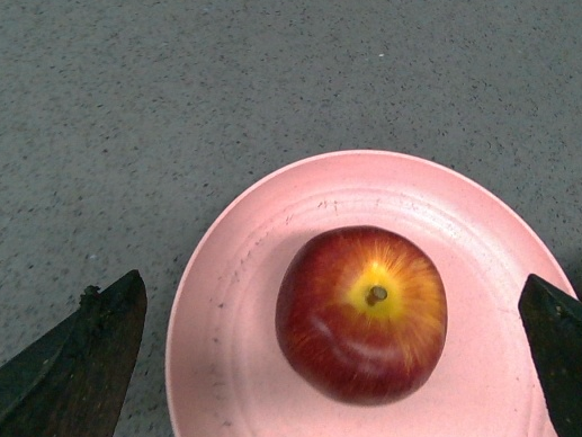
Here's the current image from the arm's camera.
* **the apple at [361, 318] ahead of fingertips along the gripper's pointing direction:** 55mm
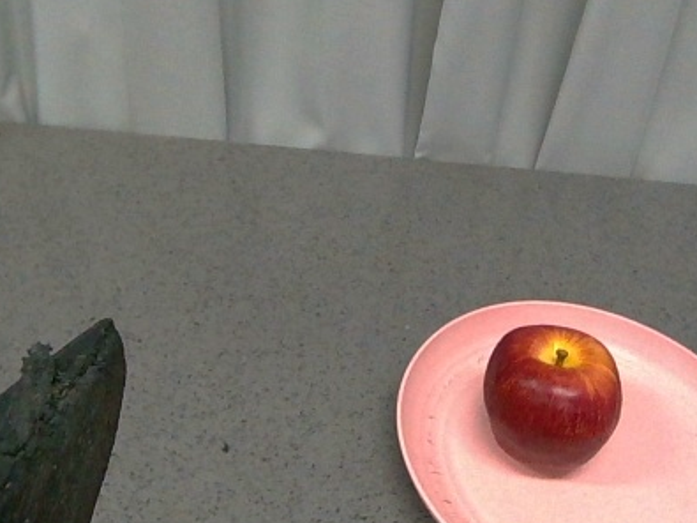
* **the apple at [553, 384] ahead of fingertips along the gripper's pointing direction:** 207mm
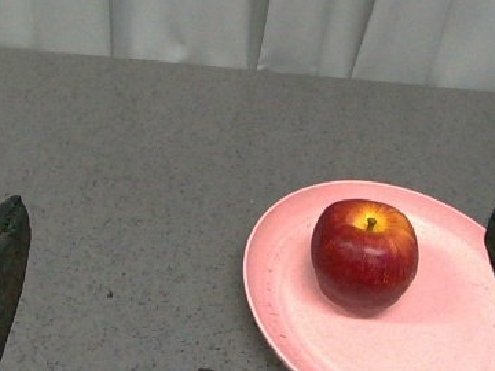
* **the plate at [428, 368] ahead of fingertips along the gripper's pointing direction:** 164mm
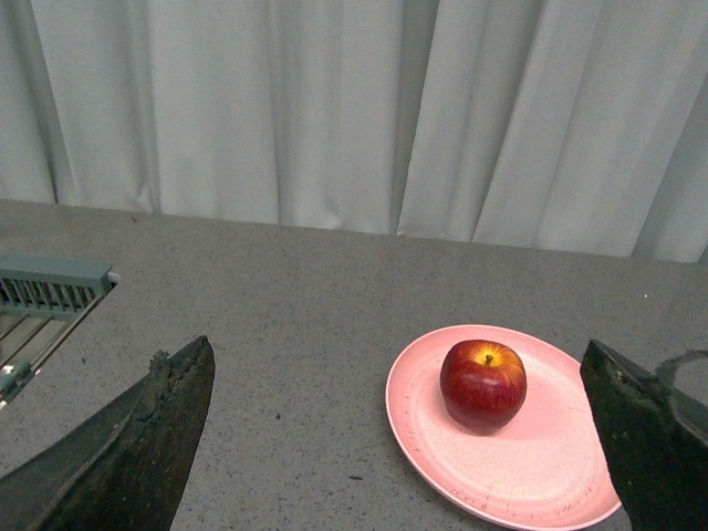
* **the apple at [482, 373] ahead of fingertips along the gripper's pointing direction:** 209mm
